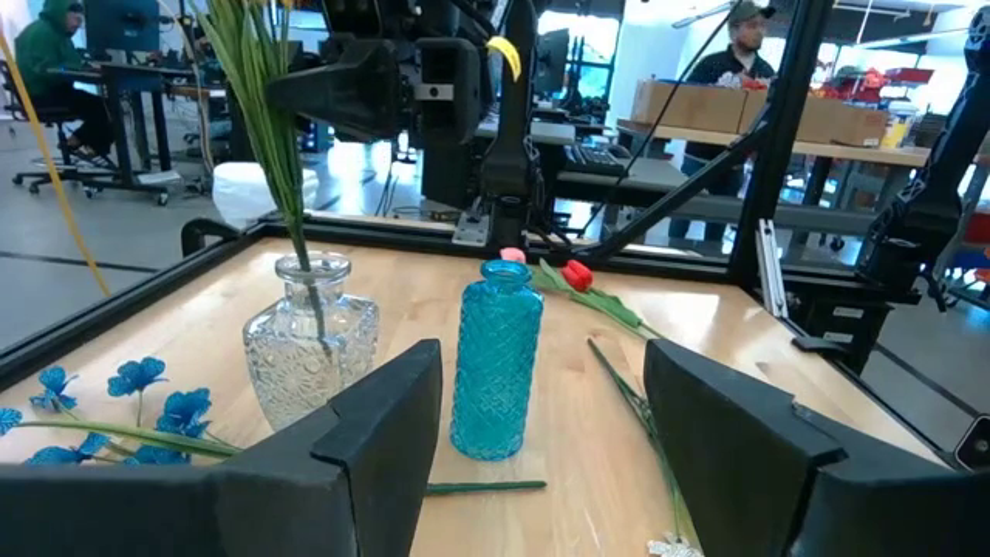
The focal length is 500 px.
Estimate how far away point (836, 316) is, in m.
0.788
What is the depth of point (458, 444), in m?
0.354
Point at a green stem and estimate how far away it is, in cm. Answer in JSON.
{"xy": [500, 486], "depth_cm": 32.4}
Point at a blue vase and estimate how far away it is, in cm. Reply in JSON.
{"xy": [500, 302], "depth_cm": 31.0}
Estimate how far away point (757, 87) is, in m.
2.166
